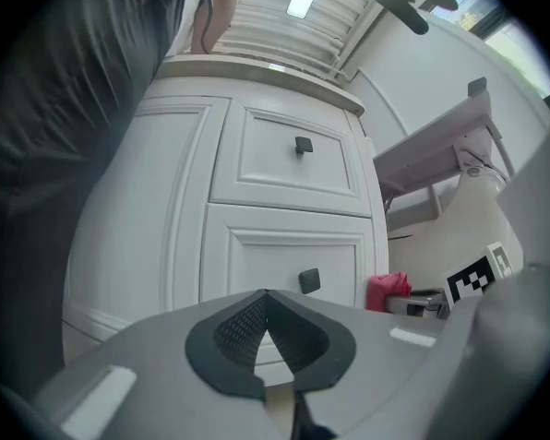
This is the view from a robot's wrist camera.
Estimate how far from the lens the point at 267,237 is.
17.7 centimeters.
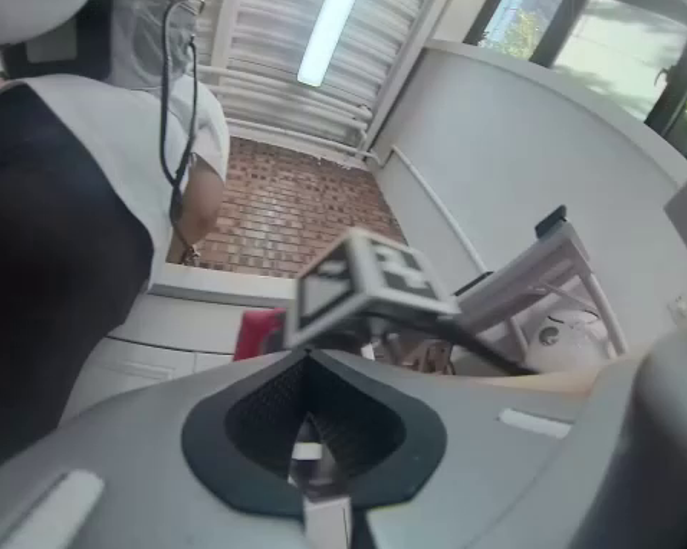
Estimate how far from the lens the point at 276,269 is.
103.2 centimeters.
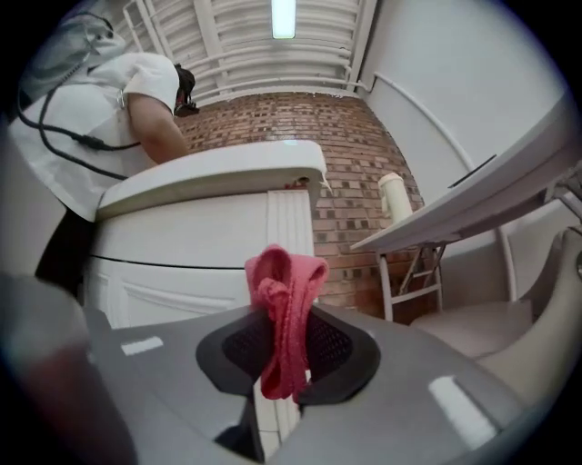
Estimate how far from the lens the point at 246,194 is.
16.8 centimeters.
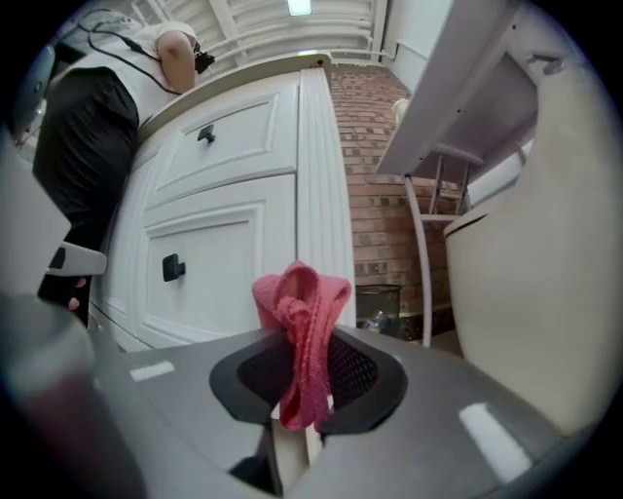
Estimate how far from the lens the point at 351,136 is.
71.2 centimeters.
